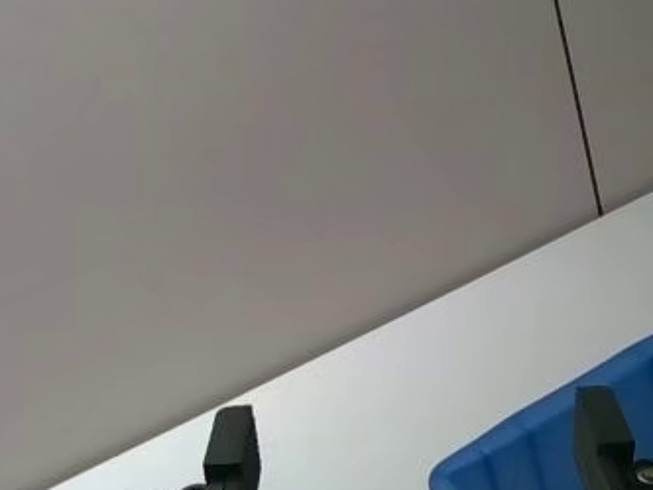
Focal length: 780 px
The nearer to the camera, of pixel (620, 323) and pixel (349, 231), is pixel (620, 323).
Out of pixel (343, 4) and pixel (518, 266), closest to the camera is pixel (343, 4).
Checking pixel (482, 280) against pixel (46, 329), the farther from the camera turns out to be pixel (482, 280).
The segment joining pixel (75, 481) and pixel (620, 323) has a length of 39 centimetres.
The camera is separated from pixel (75, 481) by 56 centimetres.
